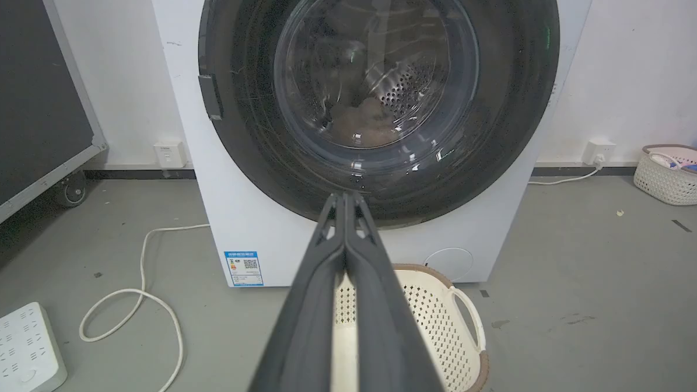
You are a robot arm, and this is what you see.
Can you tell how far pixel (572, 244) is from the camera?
It's roughly 0.841 m from the lens.

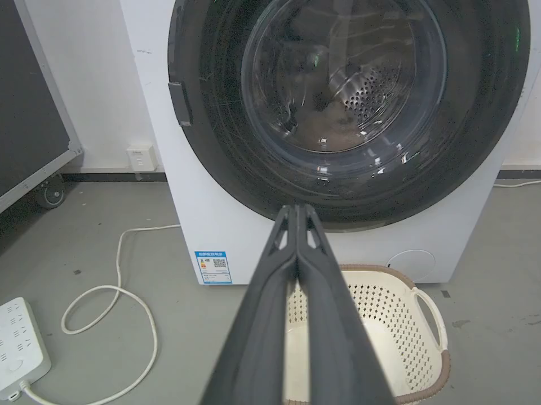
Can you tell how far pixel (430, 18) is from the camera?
It's roughly 0.339 m from the lens.

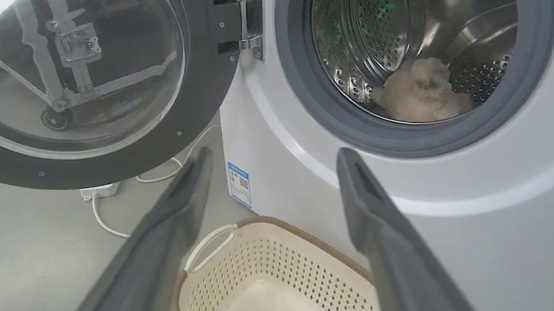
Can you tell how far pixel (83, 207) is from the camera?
It's roughly 0.817 m from the lens.

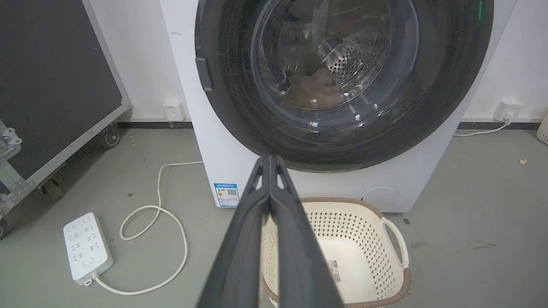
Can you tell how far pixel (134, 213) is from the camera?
It's roughly 0.729 m from the lens.

